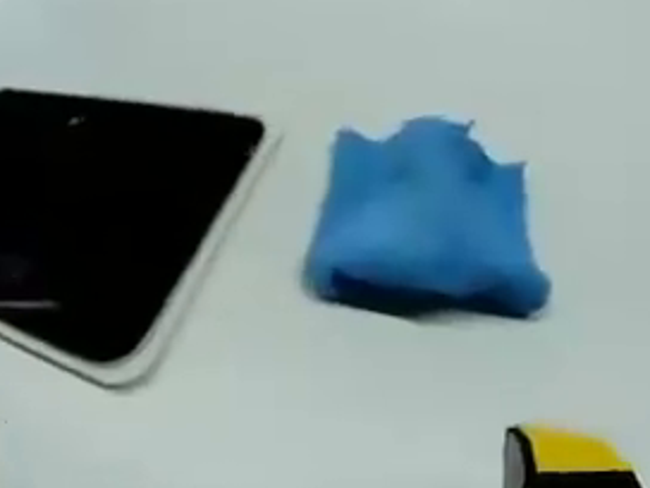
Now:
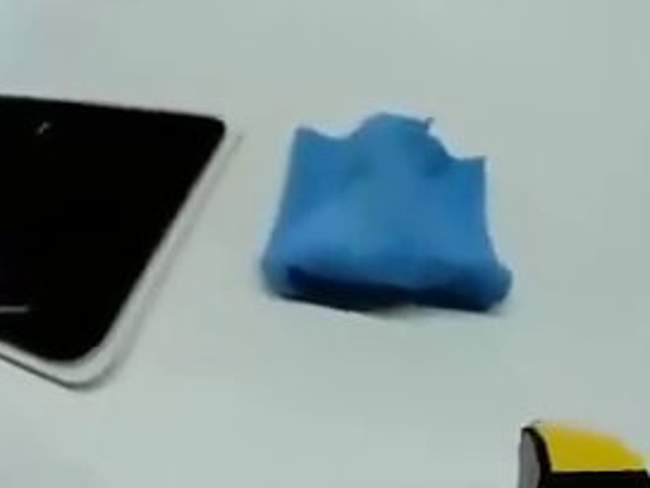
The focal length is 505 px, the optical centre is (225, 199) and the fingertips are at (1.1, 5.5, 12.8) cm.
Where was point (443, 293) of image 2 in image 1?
[484, 298]
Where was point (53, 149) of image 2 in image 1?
[88, 145]
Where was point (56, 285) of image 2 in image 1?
[93, 283]
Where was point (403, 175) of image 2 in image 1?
[446, 178]
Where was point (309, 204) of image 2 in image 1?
[352, 206]
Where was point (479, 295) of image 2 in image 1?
[518, 301]
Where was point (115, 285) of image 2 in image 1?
[156, 285]
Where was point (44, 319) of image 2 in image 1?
[81, 317]
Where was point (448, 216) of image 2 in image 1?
[490, 221]
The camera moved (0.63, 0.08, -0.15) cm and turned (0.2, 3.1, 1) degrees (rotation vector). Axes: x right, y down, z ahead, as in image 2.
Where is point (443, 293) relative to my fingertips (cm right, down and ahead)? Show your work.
Same point in image 1: (484, 298)
Lens distortion: too large to triangulate
Depth ~ 18.1 cm
Right of the camera ~ 8.5 cm
Down from the camera ~ 3.6 cm
From the fingertips = (right, down, depth) - fingertips = (8.5, 3.6, 18.1) - (1.1, 5.5, 12.8) = (7.4, -1.9, 5.3) cm
Would the fingertips close on that exact spot? no
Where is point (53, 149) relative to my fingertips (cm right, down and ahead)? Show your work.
Same point in image 1: (88, 145)
Lens distortion: small
With the camera's turn undone = (88, 145) rotated by (-0.2, -3.1, -1) degrees = (57, 149)
Parallax in x = 57 - 53 = 4 px, too small to triangulate
Depth ~ 27.9 cm
Right of the camera ~ -9.9 cm
Down from the camera ~ -2.9 cm
From the fingertips = (right, down, depth) - fingertips = (-9.9, -2.9, 27.9) - (1.1, 5.5, 12.8) = (-11.0, -8.4, 15.1) cm
Would the fingertips close on that exact spot? no
